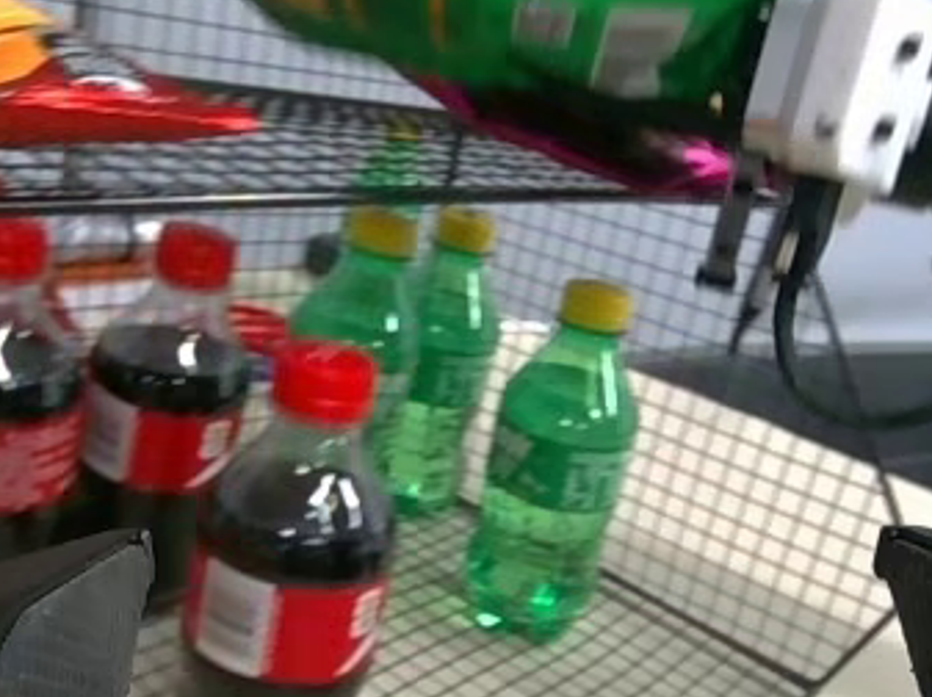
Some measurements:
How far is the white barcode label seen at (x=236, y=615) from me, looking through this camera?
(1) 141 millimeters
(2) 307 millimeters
(2) 307 millimeters
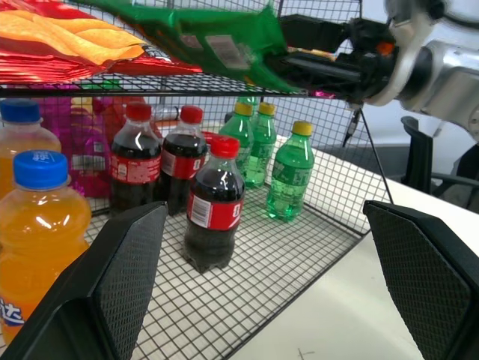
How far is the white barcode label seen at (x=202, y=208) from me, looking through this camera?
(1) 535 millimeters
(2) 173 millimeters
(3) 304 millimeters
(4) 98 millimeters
(3) 304 millimeters
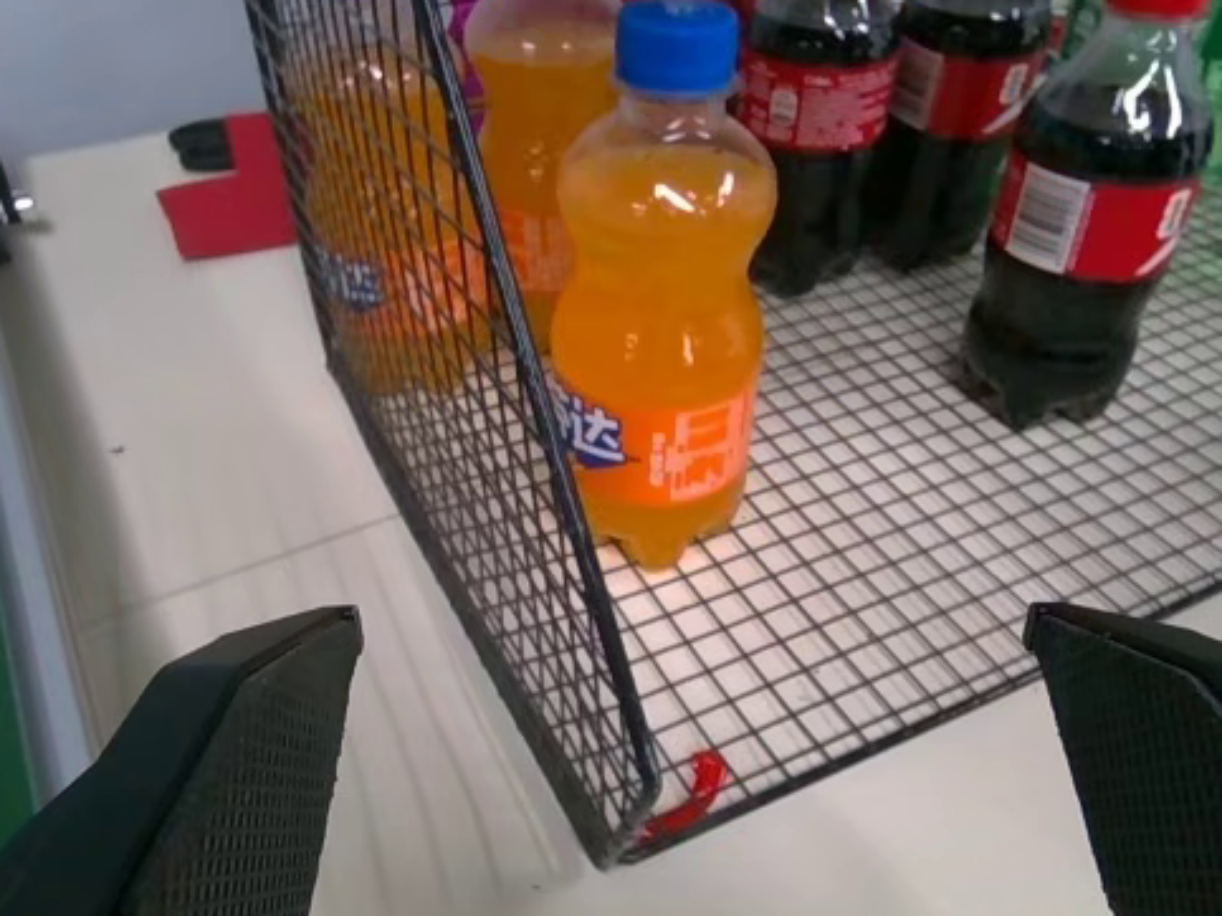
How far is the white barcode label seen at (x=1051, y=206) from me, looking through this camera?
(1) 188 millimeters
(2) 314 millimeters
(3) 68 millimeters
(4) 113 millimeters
(2) 314 millimeters
